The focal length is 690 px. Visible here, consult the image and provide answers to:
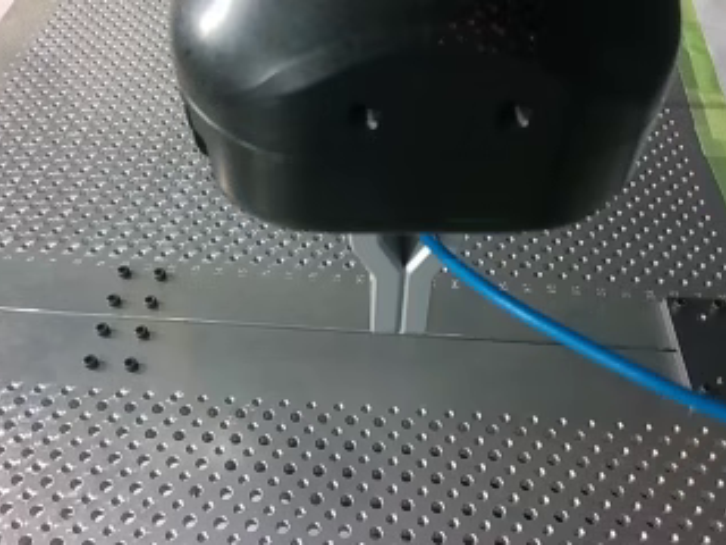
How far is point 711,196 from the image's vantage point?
659 mm

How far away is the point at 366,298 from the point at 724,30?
0.62m

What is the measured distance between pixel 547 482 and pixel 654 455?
0.08 meters

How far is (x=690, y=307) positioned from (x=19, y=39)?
2.507 feet

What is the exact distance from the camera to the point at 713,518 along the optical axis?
45.3 centimetres

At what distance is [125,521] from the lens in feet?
1.44

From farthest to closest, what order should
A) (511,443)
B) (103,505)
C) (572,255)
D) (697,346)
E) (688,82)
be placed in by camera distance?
1. (688,82)
2. (572,255)
3. (697,346)
4. (511,443)
5. (103,505)

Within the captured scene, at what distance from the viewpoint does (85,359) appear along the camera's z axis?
0.51 metres

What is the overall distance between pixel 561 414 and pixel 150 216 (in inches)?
15.24

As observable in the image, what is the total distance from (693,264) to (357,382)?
12.32 inches

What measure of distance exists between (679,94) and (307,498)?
23.72 inches

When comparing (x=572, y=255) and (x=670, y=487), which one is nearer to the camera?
(x=670, y=487)

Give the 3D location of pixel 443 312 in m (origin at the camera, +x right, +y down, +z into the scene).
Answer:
(0.065, 0.032, 0.559)

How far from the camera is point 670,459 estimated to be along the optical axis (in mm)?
480

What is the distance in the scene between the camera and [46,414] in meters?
0.48

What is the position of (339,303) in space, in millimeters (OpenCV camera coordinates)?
(-19, 25, 561)

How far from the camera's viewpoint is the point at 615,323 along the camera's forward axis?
0.56m

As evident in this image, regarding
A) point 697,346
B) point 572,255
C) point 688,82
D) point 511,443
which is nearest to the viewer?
point 511,443

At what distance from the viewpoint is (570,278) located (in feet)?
1.93

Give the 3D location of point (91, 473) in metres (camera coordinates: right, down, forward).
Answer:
(-0.183, 0.136, 0.459)

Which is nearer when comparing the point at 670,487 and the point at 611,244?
the point at 670,487

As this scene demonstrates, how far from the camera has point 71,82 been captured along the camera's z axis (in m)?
0.75
